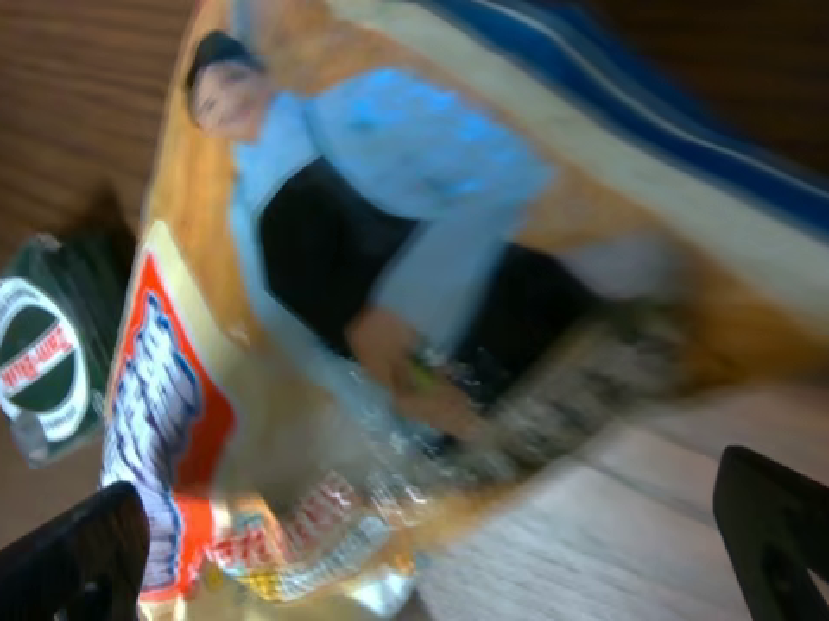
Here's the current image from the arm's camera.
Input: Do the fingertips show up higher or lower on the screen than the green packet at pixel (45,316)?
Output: lower
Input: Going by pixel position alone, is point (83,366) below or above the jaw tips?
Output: above
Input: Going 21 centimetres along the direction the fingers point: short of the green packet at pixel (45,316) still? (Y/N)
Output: N
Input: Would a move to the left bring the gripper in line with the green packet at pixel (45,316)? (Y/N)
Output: Y
